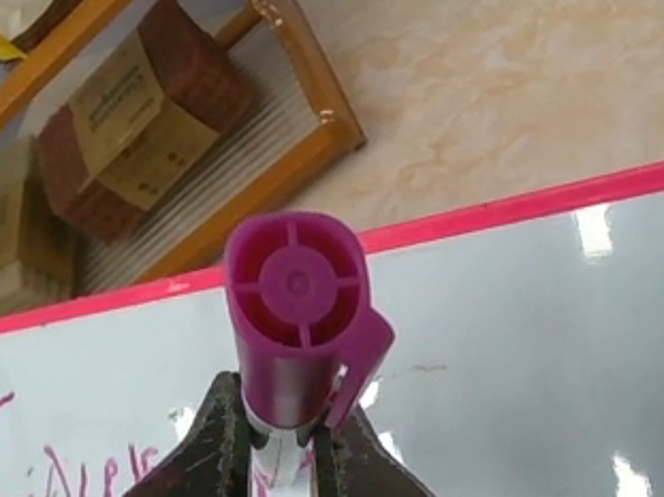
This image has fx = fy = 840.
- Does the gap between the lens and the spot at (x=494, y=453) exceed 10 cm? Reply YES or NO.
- YES
